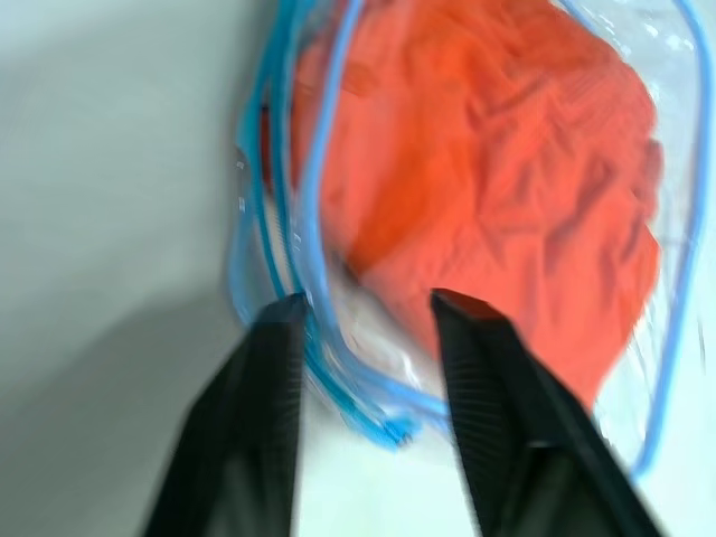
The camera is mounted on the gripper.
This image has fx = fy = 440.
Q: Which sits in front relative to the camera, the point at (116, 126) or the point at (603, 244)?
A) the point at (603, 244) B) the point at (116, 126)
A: B
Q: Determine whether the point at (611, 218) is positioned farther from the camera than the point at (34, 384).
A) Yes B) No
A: A
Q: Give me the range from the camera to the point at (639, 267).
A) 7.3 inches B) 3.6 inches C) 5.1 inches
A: A
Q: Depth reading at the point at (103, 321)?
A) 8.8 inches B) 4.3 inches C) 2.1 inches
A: B
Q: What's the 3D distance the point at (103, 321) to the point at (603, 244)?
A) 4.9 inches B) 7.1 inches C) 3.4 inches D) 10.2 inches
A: B
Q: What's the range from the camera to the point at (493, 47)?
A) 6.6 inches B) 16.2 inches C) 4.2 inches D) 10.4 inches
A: A
